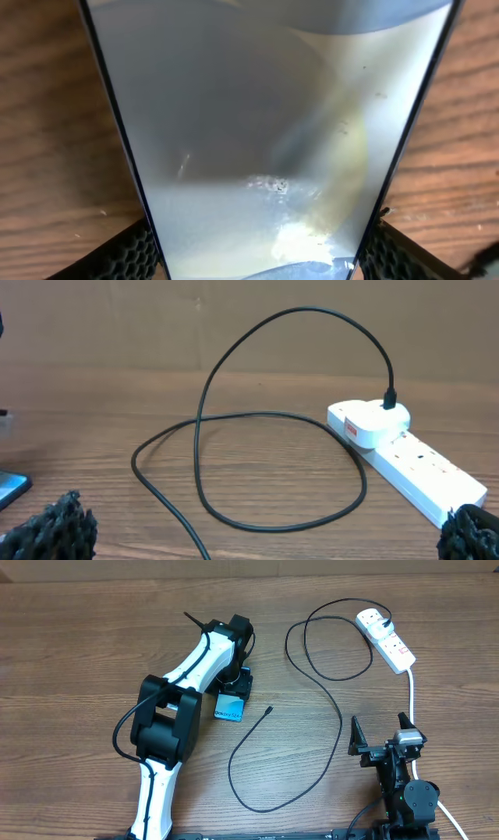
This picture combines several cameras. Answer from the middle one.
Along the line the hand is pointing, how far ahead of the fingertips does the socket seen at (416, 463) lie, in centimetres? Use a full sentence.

The fingertips would draw level with the socket seen at (416, 463) after a forward move of 23.6 cm.

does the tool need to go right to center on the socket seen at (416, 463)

yes

